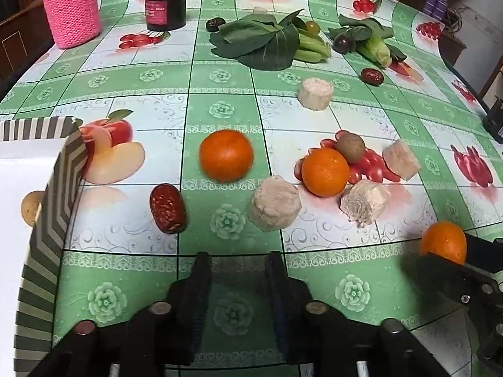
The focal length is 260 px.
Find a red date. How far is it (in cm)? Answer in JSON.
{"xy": [167, 207], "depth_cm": 13.2}
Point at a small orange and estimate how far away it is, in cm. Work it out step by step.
Location: (325, 170)
Edges: (325, 148), (325, 197)
Size in pixels = 197 - 148 = 49 px
Physical size ~ 3.0 cm
Depth = focal length * physical size / size in pixels = 260 * 3.0 / 49 = 15.9 cm
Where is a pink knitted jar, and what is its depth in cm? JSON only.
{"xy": [70, 6], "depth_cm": 21.2}
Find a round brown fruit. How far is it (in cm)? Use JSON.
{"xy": [350, 145], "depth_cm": 16.4}
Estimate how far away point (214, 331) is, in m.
0.112
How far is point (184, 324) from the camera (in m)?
0.074
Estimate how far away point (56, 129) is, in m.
0.134
